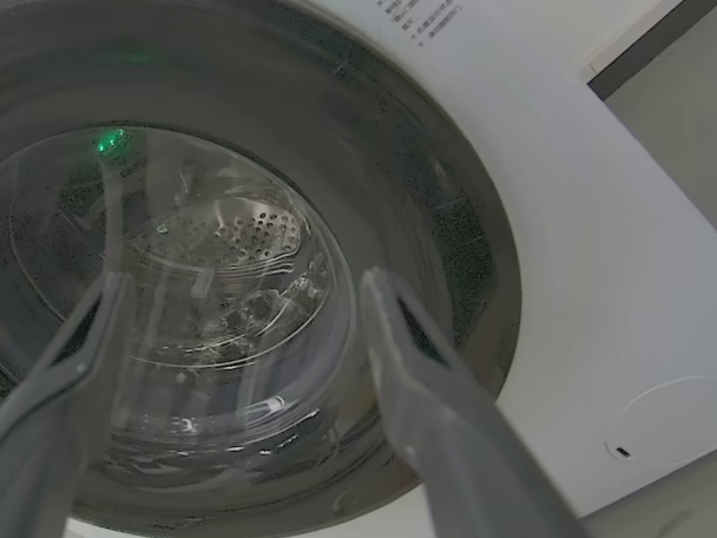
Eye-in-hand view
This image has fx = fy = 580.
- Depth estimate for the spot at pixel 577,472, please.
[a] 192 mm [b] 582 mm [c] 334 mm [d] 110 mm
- b
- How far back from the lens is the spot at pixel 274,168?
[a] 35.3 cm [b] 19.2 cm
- a
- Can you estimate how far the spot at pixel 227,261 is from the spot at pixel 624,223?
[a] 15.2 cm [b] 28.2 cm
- b
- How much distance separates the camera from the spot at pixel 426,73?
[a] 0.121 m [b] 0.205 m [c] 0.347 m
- c
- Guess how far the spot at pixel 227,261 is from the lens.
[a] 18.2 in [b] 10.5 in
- a
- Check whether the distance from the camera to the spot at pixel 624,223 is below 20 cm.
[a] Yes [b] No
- b
